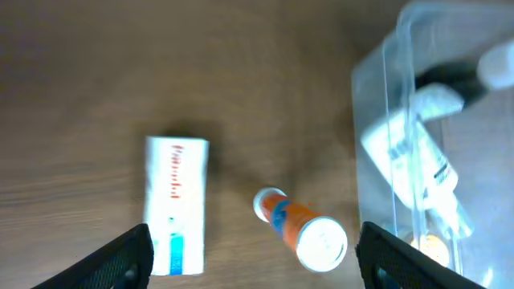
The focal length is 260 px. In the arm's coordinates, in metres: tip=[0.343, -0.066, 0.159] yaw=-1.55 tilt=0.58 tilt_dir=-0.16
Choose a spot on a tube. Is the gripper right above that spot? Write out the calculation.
Tube: at (301, 229)
Spot straight below the gripper: (236, 197)
Offset right in the image ≈ 0.029 m
Offset up in the image ≈ -0.006 m
Image right, in the arm's axes = (cos(yaw), sin(yaw)) = (cos(-1.55), sin(-1.55)) = (0.021, -1.000)
Image up, in the arm's axes = (-sin(yaw), cos(yaw)) = (1.000, 0.021)
Move = offset right · image right + offset up · image up = 0.029 · (0.021, -1.000) + (-0.006) · (1.000, 0.021) = (-0.005, -0.029) m
Goal = tip + move = (0.343, -0.066) + (-0.005, -0.029) = (0.338, -0.095) m
Distance to move = √((-0.005)² + (-0.029)²) = 0.029 m
Lined up (within 0.02 m)? 0.029 ≥ 0.02, so no
